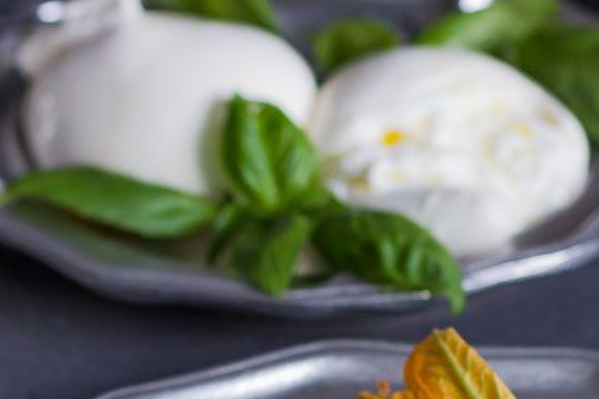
How far off is the green basil leaf at [116, 200] from whoever took this picture? Answer in meters. Roughly is fine.
Answer:
0.67
What's the distance from my viewpoint to the spot at [562, 64]? Answer in meters. Roughly is fine.
Answer:
0.78
Give the 3D distance separating the spot at [173, 212] and the green basil leaf at [116, 200]. Answer in meters. Roughly is fine.
Answer:
0.02
Quick one: depth of the spot at [349, 370]? Answer in meters. Roughly is fine.
Answer:
0.60
Camera distance of the spot at [13, 77]? Answer in meters. Roughly is fine.
Answer:
0.80
quick q: the spot at [173, 212] under 1 meter from the cam?
Answer:
Yep
For the log: distance between the spot at [349, 370] and the spot at [13, 77]? Answer in meters. Roughly is fine.
Answer:
0.26
